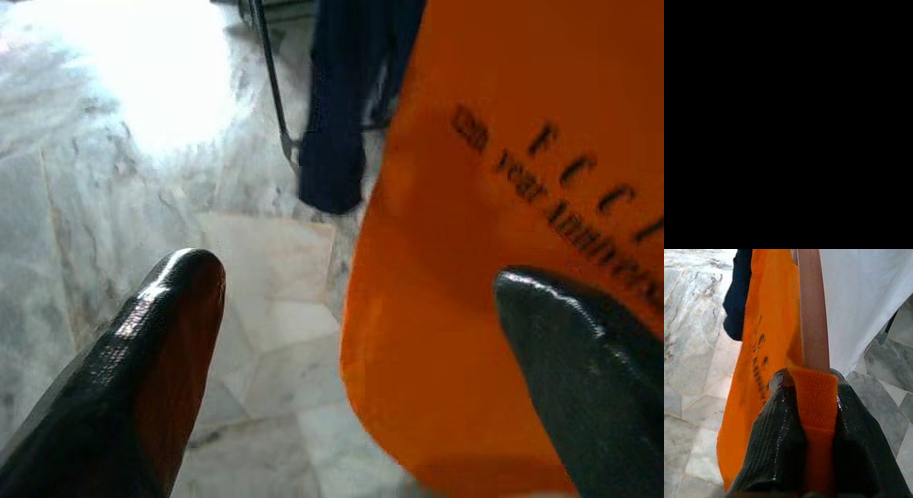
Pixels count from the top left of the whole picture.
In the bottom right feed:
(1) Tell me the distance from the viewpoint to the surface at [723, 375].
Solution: approximately 87.7 cm
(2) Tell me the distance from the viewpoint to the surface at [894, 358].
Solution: approximately 103.7 cm
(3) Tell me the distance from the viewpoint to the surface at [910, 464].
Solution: approximately 77.3 cm
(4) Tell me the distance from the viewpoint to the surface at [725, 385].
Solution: approximately 85.3 cm
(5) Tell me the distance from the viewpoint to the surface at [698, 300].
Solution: approximately 112.0 cm
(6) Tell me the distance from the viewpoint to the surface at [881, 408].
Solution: approximately 87.8 cm
